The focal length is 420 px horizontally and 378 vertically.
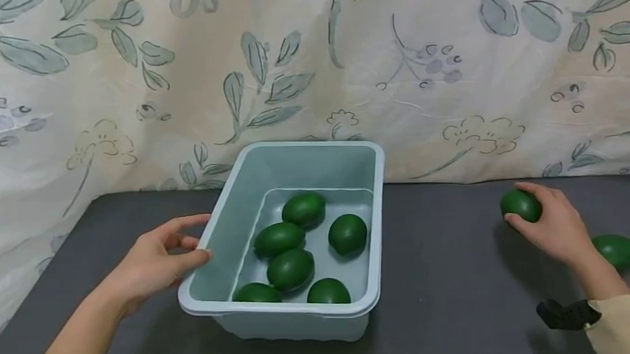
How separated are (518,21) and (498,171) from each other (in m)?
0.30

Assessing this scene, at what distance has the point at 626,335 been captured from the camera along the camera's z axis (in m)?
0.37

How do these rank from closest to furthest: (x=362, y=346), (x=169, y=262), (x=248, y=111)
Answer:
(x=169, y=262), (x=362, y=346), (x=248, y=111)

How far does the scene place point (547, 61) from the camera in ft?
1.67

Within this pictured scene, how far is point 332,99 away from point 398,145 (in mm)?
144

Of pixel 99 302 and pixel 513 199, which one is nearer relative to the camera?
pixel 99 302

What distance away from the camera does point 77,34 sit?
534 millimetres

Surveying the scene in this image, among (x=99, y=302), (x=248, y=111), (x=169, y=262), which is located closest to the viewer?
(x=99, y=302)

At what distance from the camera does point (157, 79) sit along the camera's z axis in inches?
22.67

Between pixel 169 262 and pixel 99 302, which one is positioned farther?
pixel 169 262

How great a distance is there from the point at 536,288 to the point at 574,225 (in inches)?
5.59

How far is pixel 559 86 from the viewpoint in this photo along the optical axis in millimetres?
551

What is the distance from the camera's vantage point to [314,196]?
676 mm

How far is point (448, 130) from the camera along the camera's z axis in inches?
24.60

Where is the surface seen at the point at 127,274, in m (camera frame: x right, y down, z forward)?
(-0.178, 0.103, 0.446)

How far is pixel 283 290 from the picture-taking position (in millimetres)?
597

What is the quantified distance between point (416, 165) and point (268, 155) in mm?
243

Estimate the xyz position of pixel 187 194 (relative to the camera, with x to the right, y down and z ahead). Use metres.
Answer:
(-0.230, 0.034, 0.818)

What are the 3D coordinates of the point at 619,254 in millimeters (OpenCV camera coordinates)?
(419, 120, 542)

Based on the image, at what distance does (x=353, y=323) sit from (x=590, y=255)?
11.72 inches

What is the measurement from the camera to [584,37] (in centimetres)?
49.1

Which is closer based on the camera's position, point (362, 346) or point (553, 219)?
point (553, 219)

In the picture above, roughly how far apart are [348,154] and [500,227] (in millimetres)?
274
